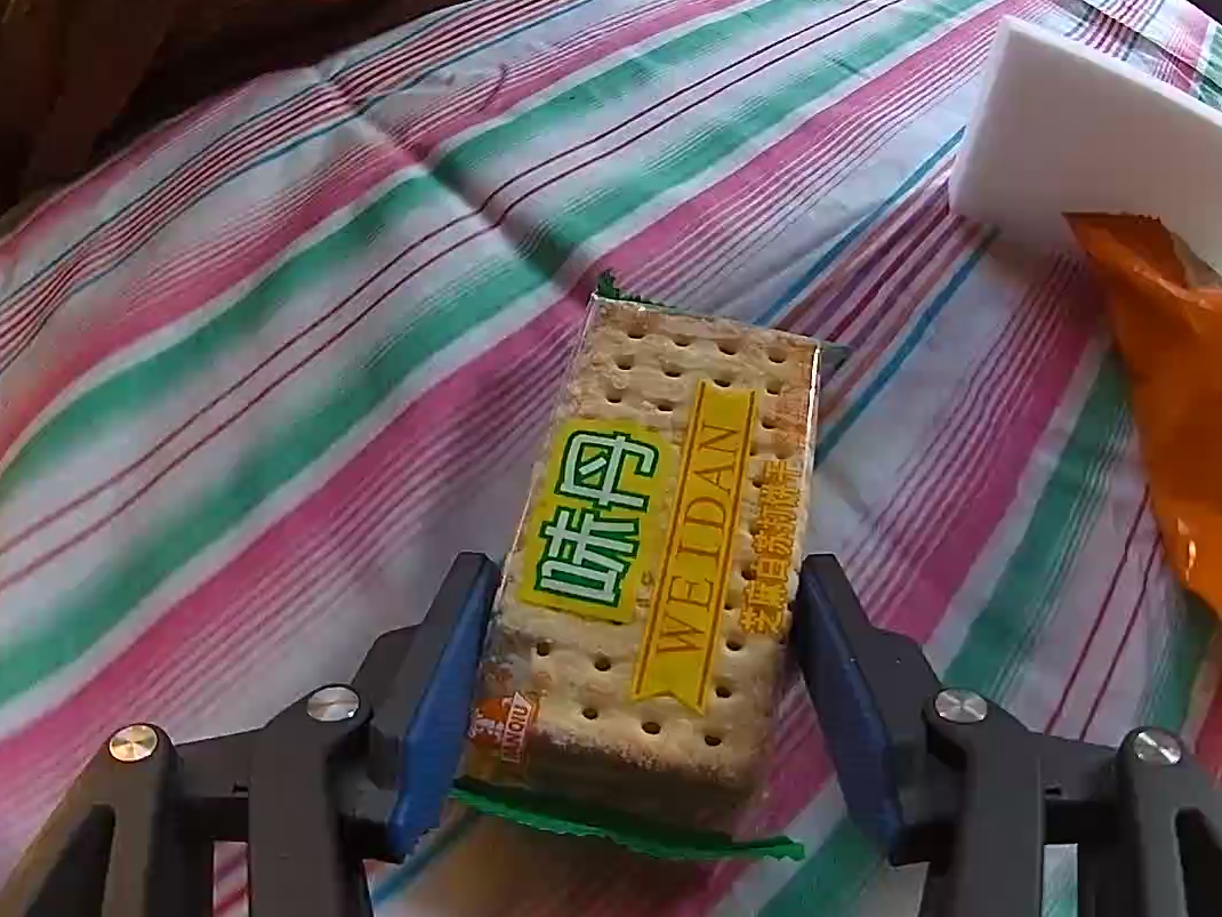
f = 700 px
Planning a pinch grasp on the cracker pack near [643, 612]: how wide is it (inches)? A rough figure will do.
Around 2 inches, I'd say.
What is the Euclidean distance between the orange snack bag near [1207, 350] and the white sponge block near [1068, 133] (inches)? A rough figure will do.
Just about 3 inches.
